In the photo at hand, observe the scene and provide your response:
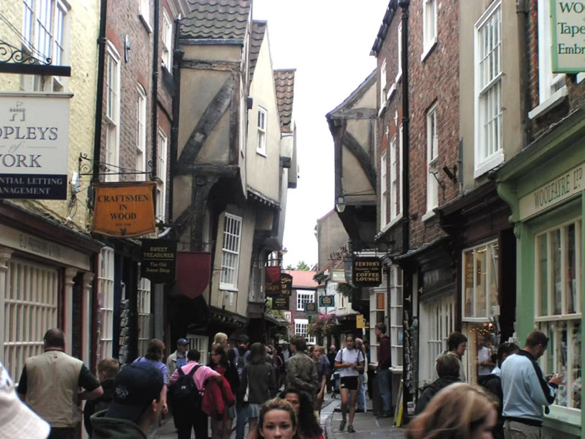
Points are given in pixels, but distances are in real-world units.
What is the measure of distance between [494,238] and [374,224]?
1524 centimetres

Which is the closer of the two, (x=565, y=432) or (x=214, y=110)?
(x=565, y=432)

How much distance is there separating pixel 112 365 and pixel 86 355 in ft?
14.9

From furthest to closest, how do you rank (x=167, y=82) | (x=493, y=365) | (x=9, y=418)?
(x=167, y=82), (x=493, y=365), (x=9, y=418)

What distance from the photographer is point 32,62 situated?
10.9m

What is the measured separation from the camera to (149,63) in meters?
19.0

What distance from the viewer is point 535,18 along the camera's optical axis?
10.6 metres

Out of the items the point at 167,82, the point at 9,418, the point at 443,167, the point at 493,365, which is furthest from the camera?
the point at 167,82

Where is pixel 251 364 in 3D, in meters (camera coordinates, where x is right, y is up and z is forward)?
(-0.62, -2.18, 14.42)

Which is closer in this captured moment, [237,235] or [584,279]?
[584,279]

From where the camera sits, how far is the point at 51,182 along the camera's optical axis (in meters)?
9.16

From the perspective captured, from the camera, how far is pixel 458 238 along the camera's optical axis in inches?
546

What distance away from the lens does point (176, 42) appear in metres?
21.9

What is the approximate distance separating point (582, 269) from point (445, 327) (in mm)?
7359

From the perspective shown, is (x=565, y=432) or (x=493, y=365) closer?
(x=565, y=432)

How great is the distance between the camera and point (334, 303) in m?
56.5

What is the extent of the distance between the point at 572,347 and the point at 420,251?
24.3 ft

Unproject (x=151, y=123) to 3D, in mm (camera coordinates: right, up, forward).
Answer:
(-2832, 1921, 19234)

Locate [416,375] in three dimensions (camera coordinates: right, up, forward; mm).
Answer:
(2318, -2918, 18000)

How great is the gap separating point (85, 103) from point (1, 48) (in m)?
4.98

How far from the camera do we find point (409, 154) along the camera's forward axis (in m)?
18.9

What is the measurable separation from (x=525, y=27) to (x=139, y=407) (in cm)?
813

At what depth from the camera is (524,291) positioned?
10.7 m
